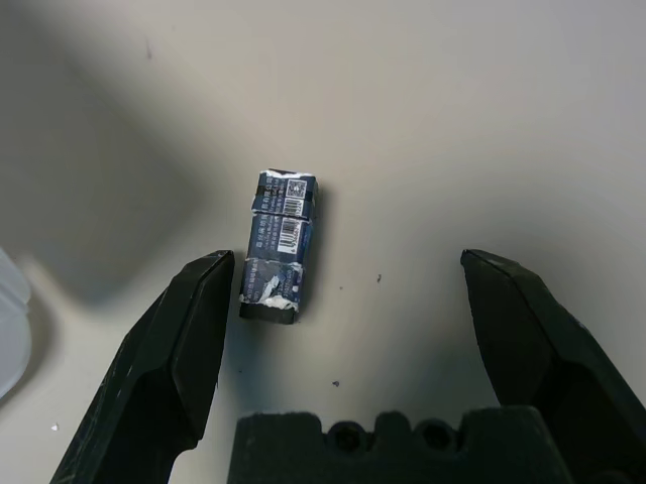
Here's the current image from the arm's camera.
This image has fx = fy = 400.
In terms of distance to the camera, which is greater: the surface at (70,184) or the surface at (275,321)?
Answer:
the surface at (70,184)
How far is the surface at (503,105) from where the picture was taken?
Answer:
12.8 cm
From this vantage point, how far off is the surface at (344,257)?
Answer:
12.1 cm
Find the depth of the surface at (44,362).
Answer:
11.9 cm
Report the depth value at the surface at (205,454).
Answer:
11.2 cm
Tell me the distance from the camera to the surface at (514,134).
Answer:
12.6 cm
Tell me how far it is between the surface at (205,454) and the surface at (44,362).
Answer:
5.7 cm
